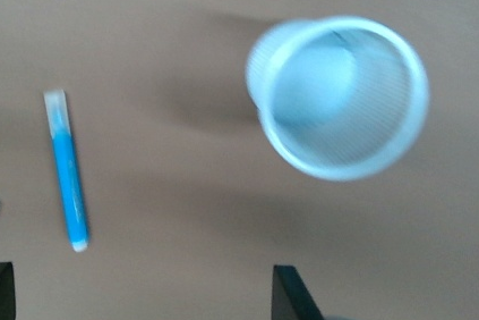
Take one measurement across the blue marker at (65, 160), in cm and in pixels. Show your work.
Physical size ~ 13.7 cm
Edges: (53, 91), (81, 251)
Size in the image = sqrt((81 - 53)**2 + (251 - 91)**2) = 162 px
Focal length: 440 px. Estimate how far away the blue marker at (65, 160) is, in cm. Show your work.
Distance from the camera = focal length * physical size / size in the image = 440 * 13.7 / 162 = 37.2 cm
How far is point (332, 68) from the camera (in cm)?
32.4
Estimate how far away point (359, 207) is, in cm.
36.1
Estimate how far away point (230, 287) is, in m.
0.382
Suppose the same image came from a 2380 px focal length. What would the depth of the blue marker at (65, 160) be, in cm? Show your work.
Distance from the camera = focal length * physical size / size in the image = 2380 * 13.7 / 162 = 201.3 cm
